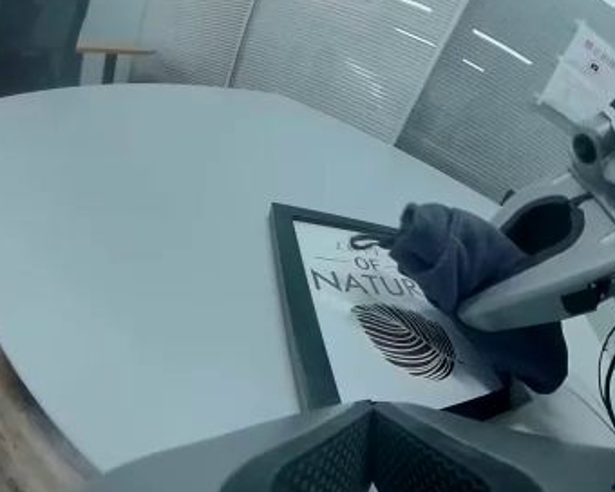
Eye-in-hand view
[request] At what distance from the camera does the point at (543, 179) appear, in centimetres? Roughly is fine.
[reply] 14
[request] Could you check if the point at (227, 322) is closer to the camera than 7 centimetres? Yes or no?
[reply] no
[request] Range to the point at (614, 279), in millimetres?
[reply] 76
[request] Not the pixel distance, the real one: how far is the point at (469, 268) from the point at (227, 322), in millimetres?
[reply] 130
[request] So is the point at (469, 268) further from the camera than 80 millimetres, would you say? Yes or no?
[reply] yes
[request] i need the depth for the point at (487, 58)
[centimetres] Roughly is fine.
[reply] 105
